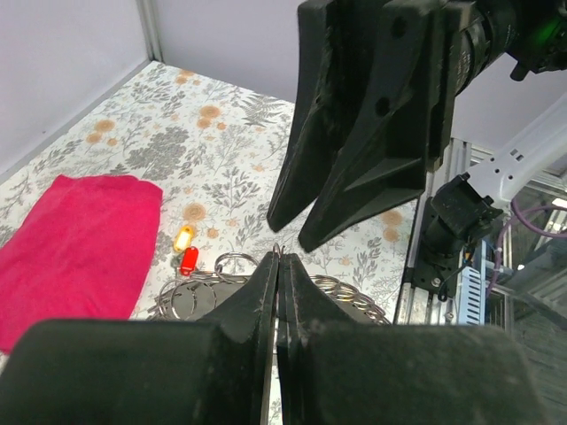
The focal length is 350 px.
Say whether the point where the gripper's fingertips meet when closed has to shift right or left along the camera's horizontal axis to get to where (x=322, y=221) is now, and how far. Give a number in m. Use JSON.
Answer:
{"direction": "right", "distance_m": 0.023}

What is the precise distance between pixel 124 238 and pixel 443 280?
51.0 cm

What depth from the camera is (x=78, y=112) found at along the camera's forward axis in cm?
73.0

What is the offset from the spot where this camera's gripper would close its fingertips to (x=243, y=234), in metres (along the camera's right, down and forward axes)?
(-0.068, 0.010, 0.434)

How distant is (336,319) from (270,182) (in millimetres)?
590

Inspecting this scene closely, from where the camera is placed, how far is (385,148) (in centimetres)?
18.3

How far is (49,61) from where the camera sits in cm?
64.6

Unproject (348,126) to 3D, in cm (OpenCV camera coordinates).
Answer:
(3.8, -5.6, 21.0)

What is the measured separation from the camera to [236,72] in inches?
33.94

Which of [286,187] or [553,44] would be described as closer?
[286,187]

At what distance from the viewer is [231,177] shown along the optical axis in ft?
2.157

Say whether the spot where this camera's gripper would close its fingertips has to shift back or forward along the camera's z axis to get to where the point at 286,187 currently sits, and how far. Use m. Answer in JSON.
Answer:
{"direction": "forward", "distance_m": 0.043}

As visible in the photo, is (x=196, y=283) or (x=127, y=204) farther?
(x=127, y=204)

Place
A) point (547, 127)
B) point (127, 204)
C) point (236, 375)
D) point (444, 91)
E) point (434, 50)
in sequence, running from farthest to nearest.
point (127, 204) → point (547, 127) → point (444, 91) → point (434, 50) → point (236, 375)

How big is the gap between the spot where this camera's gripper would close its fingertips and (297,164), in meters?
0.065

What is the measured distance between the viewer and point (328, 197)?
0.170m

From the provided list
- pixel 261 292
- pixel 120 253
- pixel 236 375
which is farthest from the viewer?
pixel 120 253

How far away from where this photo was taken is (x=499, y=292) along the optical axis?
3.770 feet

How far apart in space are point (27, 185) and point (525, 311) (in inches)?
53.89

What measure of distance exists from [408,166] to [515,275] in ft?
3.792

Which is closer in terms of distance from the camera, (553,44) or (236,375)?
(236,375)

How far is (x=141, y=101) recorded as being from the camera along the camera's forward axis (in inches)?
30.22

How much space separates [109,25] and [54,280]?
575 mm

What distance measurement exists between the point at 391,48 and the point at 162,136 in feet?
2.103

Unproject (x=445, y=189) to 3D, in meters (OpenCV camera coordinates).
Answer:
(0.238, -0.041, 0.512)

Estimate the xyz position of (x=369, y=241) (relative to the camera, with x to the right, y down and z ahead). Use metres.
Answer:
(0.146, 0.042, 0.599)

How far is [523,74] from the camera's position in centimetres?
24.0
